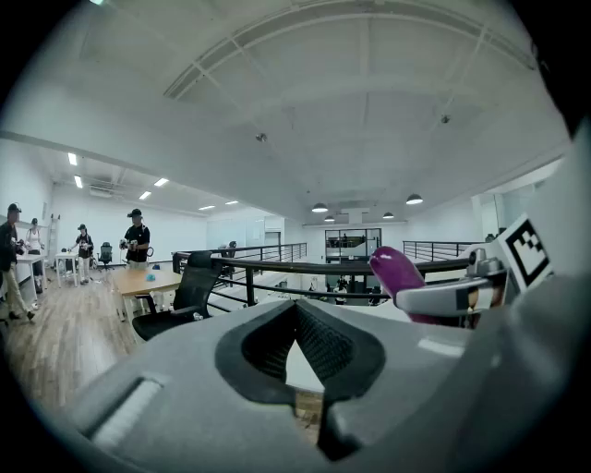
Q1. Point to an eggplant, then give the depth in feet.
A1. [399, 272], 0.5ft

